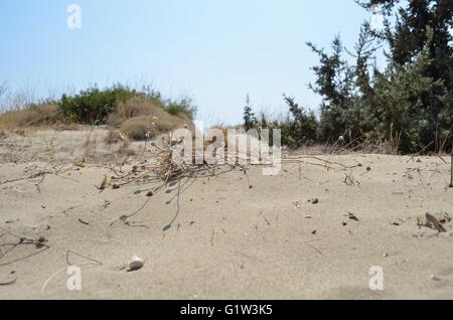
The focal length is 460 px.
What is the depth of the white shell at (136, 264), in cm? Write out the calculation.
Opposite edges: (128, 263), (144, 263)
True size: about 7.7 cm
Apparent size = 144 - 128 = 16 px
Depth = focal length * true size / apparent size = 460 * 7.7 / 16 = 221.4 cm
